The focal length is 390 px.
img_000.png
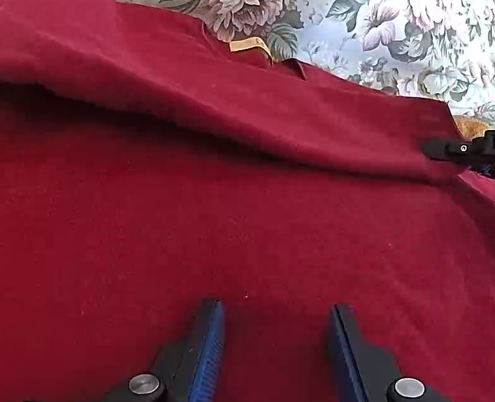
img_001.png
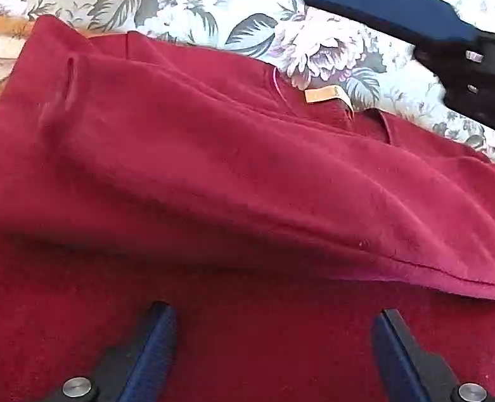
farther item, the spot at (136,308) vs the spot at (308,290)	The spot at (308,290)
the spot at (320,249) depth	4.9 in
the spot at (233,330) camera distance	4.4 in
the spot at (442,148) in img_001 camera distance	12.1 in
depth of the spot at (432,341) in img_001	5.2 in
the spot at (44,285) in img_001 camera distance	3.8 in
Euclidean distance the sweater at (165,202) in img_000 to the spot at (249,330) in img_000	2.2 in
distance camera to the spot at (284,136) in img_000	7.1 in
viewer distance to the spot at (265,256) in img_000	5.4 in
